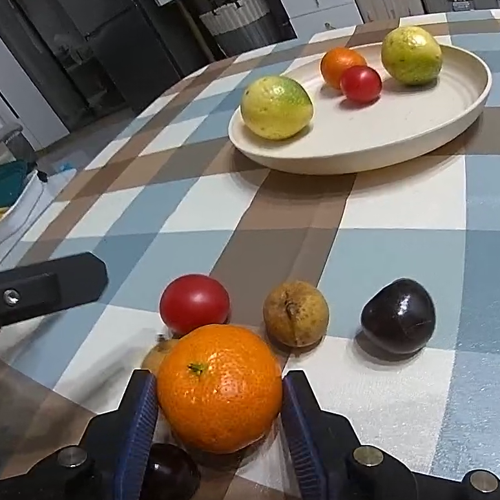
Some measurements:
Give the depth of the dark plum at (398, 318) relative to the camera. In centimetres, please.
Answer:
11 centimetres
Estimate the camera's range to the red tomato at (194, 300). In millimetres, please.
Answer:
159 millimetres
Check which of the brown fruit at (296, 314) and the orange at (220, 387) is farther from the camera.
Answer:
the brown fruit
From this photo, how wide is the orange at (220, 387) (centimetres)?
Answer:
3 centimetres
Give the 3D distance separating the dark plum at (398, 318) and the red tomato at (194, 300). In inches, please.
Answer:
3 inches
